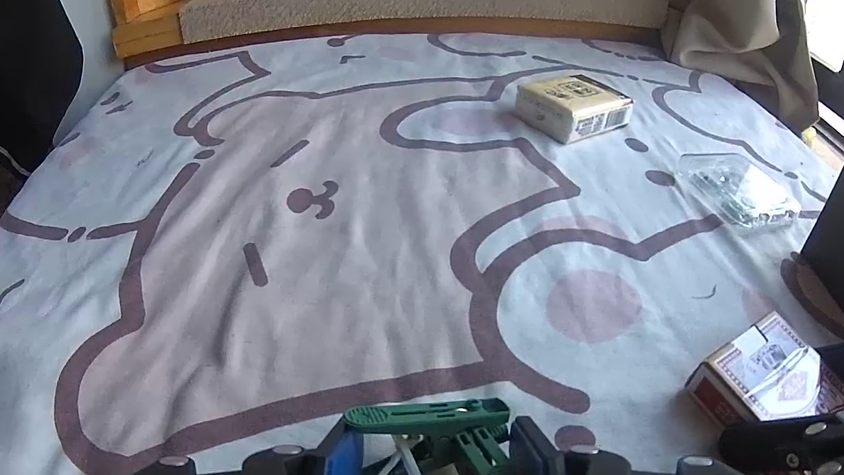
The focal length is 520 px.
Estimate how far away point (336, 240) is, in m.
0.249
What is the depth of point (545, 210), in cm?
27.0
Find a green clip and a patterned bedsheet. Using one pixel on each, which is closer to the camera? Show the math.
Green clip: at (432, 419), depth ≈ 14.1 cm
Patterned bedsheet: at (266, 241), depth ≈ 24.8 cm
Compare the depths: 14.1 < 24.8
Closer: green clip
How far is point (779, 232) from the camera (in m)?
0.276
